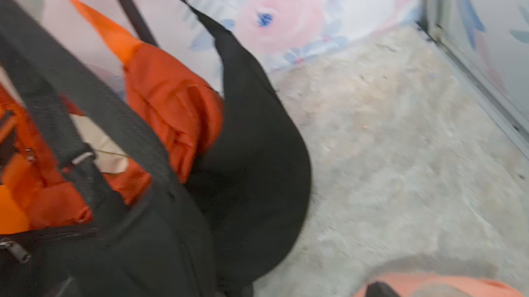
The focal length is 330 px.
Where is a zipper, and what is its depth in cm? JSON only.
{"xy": [6, 242], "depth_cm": 33.1}
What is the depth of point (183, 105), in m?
0.315
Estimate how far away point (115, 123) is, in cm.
22.1
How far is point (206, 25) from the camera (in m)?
0.342
